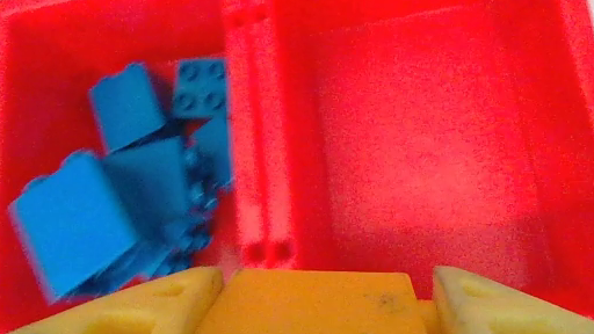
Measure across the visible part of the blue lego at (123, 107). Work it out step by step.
True span ≈ 3.3 cm
Endpoints: (95, 118), (155, 95)
Apparent span = sqrt((155 - 95)^2 + (118 - 95)^2) = 64 px
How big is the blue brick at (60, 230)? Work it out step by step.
True span ≈ 3.4 cm
Endpoints: (27, 249), (119, 199)
Apparent span = sqrt((119 - 27)^2 + (249 - 199)^2) = 105 px
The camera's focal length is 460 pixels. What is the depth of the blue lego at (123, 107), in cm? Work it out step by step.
Distance = focal length * true span / apparent span = 460 * 3.3 / 64 = 23.7 cm
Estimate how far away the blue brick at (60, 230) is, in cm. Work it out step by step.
Distance = focal length * true span / apparent span = 460 * 3.4 / 105 = 14.9 cm
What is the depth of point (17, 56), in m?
0.202
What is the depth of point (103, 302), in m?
0.075
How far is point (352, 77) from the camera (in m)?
0.240
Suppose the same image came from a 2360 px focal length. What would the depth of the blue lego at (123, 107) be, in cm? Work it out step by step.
Distance = focal length * true span / apparent span = 2360 * 3.3 / 64 = 121.7 cm
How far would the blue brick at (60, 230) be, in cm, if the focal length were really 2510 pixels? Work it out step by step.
Distance = focal length * true span / apparent span = 2510 * 3.4 / 105 = 81.3 cm
